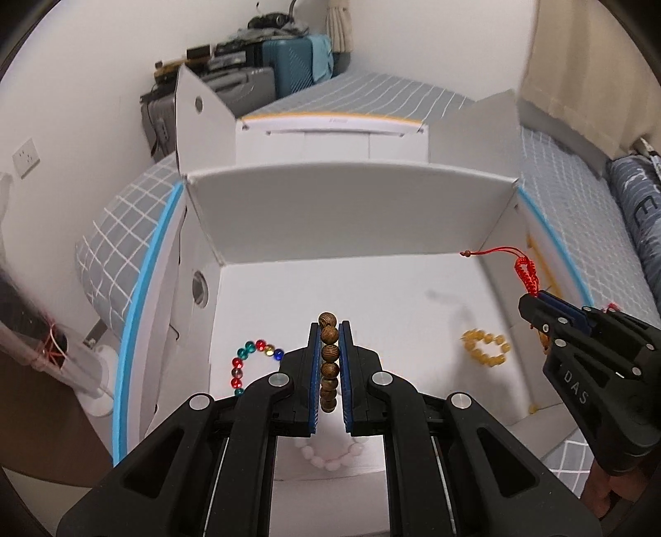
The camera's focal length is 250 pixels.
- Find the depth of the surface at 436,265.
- The camera is 28.6 cm from the surface at 436,265.
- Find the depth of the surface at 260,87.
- The camera is 69.9 cm from the surface at 260,87.
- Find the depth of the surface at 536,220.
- The camera is 18.9 cm from the surface at 536,220.
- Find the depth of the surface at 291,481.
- The camera is 15.3 cm from the surface at 291,481.
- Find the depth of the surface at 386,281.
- The camera is 26.9 cm from the surface at 386,281.
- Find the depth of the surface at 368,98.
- The camera is 76.4 cm from the surface at 368,98.
